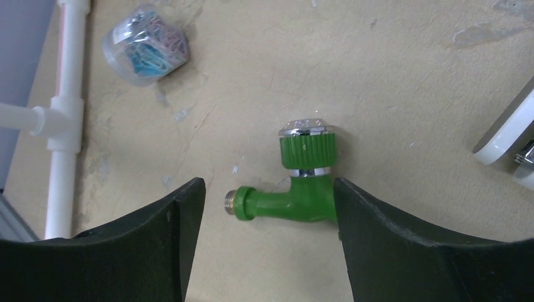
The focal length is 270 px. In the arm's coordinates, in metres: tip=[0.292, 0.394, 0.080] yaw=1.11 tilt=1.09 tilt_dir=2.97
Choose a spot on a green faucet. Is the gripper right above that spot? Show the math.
Green faucet: pixel (296, 204)
Going straight down, the gripper lands at: (297, 184)
Gap right in the picture ≈ -0.002 m
Gap up in the picture ≈ -0.013 m
Picture right, in the arm's axes = (cos(yaw), sin(yaw)) = (cos(1.11), sin(1.11)) = (0.445, 0.896)
Picture up, in the arm's axes = (-sin(yaw), cos(yaw)) = (-0.896, 0.445)
Move = gap right × picture right + gap up × picture up = -0.002 × (0.445, 0.896) + (-0.013) × (-0.896, 0.445) = (0.011, -0.008) m
New position = tip + move = (0.292, 0.394) + (0.011, -0.008) = (0.303, 0.386) m
Length of the move = √(0.011² + (-0.008)²) = 0.014 m
Lined up (within 0.02 m)? 0.014 < 0.02, so yes
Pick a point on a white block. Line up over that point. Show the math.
White block: pixel (504, 135)
Going straight down, the gripper lands at: (297, 184)
Gap right in the picture ≈ 0.111 m
Gap up in the picture ≈ 0.023 m
Picture right, in the arm's axes = (cos(yaw), sin(yaw)) = (cos(1.11), sin(1.11)) = (0.445, 0.896)
Picture up, in the arm's axes = (-sin(yaw), cos(yaw)) = (-0.896, 0.445)
Move = gap right × picture right + gap up × picture up = 0.111 × (0.445, 0.896) + 0.023 × (-0.896, 0.445) = (0.029, 0.110) m
New position = tip + move = (0.292, 0.394) + (0.029, 0.110) = (0.321, 0.504) m
Length of the move = √(0.029² + 0.110²) = 0.114 m
Lined up before moving (within 0.02 m)? 0.114 ≥ 0.02, so no
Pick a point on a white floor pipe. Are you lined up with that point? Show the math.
White floor pipe: pixel (63, 126)
Going straight down, the gripper lands at: (297, 184)
Gap right in the picture ≈ -0.294 m
Gap up in the picture ≈ 0.070 m
Picture right, in the arm's axes = (cos(yaw), sin(yaw)) = (cos(1.11), sin(1.11)) = (0.445, 0.896)
Picture up, in the arm's axes = (-sin(yaw), cos(yaw)) = (-0.896, 0.445)
Move = gap right × picture right + gap up × picture up = -0.294 × (0.445, 0.896) + 0.070 × (-0.896, 0.445) = (-0.194, -0.232) m
New position = tip + move = (0.292, 0.394) + (-0.194, -0.232) = (0.098, 0.162) m
Length of the move = √((-0.194)² + (-0.232)²) = 0.302 m
Lined up (within 0.02 m)? 0.302 ≥ 0.02, so no
